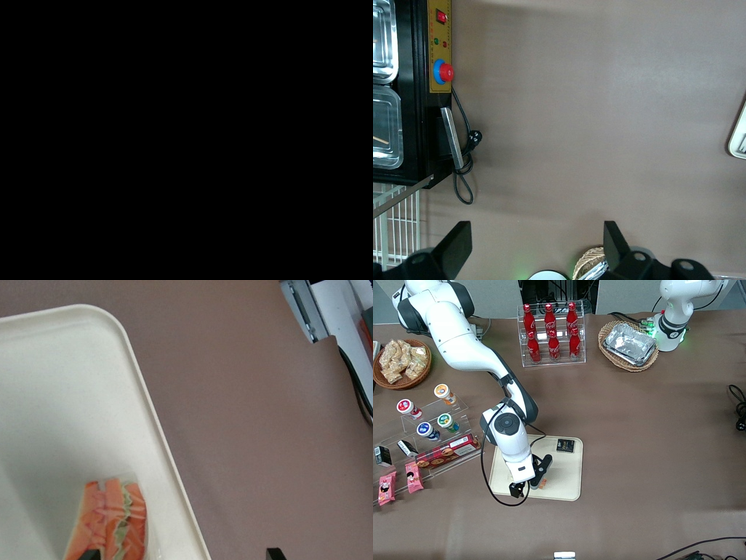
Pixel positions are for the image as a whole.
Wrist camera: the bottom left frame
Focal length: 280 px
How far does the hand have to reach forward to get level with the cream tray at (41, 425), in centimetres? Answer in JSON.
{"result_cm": 8.3}
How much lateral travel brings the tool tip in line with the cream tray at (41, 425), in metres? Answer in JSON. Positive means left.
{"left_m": 0.124}
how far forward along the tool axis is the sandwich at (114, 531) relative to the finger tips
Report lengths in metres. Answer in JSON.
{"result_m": 0.028}
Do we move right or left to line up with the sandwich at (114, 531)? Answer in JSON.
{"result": "left"}
